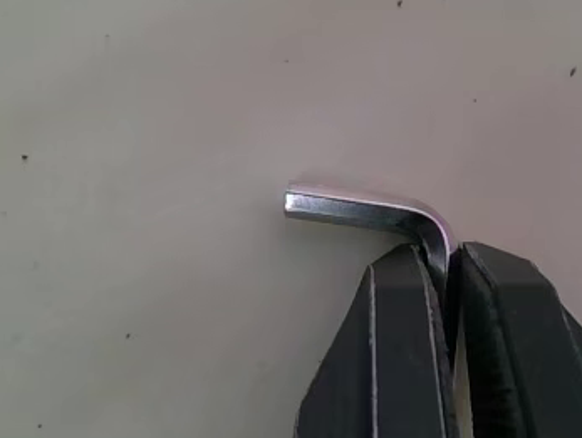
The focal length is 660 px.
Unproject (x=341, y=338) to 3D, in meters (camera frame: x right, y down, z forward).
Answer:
(0.006, 0.013, 0.073)

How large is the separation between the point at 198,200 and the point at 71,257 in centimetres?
2.2

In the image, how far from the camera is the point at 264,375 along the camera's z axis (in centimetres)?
9.8

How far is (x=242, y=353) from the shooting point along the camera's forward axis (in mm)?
99

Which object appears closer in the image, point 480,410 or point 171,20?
point 480,410

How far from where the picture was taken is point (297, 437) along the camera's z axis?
0.065 meters

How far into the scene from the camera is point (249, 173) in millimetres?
107

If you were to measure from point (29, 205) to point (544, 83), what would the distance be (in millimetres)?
86

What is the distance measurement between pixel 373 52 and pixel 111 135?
0.148 ft

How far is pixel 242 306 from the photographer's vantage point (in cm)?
10.1

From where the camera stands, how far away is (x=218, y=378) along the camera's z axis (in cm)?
9.9

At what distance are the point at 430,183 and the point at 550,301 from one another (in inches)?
1.28

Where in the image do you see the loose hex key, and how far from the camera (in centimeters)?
(364,213), 9.9 centimeters

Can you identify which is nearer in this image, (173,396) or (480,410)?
(480,410)

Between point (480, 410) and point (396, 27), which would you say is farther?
point (396, 27)

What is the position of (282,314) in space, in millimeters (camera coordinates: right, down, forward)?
(-1, 14, 100)

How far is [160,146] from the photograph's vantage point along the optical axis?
110 mm

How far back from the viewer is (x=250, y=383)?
0.321 ft
